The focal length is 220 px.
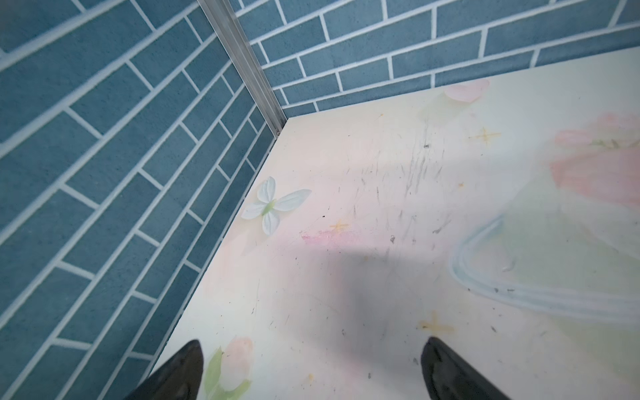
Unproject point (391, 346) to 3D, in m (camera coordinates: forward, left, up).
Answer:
(0.181, -0.062, -0.105)

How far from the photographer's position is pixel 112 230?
28.1 cm

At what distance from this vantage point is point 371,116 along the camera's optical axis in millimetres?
364

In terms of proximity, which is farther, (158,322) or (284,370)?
(158,322)

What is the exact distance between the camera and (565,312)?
0.510ft

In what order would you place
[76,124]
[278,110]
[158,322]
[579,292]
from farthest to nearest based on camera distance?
1. [278,110]
2. [158,322]
3. [76,124]
4. [579,292]

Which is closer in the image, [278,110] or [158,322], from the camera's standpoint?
[158,322]

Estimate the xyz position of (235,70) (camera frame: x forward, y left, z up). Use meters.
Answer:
(0.432, 0.154, 0.246)

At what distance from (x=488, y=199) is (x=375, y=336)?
0.16 metres

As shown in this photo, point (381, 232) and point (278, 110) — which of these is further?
point (278, 110)

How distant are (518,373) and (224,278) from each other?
285 millimetres

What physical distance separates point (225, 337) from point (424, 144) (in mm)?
317

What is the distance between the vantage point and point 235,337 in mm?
236

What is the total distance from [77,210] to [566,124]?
1.760 feet

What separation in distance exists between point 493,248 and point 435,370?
15.7cm

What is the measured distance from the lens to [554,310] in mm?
158

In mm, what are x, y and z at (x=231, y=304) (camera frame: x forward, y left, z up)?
(260, 97, -106)

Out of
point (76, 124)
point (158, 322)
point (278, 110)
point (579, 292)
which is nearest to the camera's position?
point (579, 292)

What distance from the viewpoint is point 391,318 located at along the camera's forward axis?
19.2 centimetres

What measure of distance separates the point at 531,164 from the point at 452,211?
0.290 feet

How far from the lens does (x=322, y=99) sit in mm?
423

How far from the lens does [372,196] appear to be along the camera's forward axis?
269 millimetres

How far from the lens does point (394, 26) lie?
0.31 m
